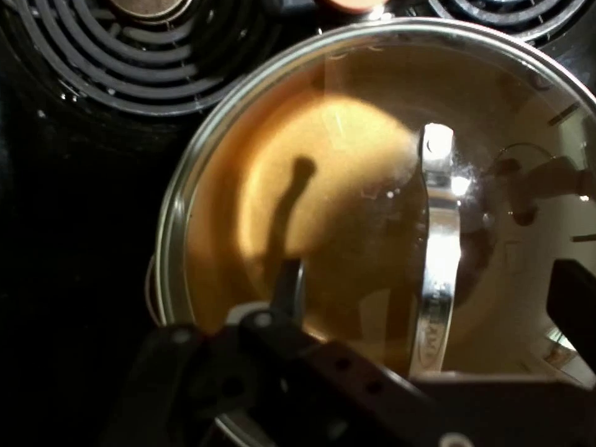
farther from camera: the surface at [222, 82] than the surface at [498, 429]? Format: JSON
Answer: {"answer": true}
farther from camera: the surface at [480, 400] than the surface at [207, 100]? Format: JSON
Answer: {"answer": false}
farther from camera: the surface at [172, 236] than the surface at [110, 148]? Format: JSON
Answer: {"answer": false}
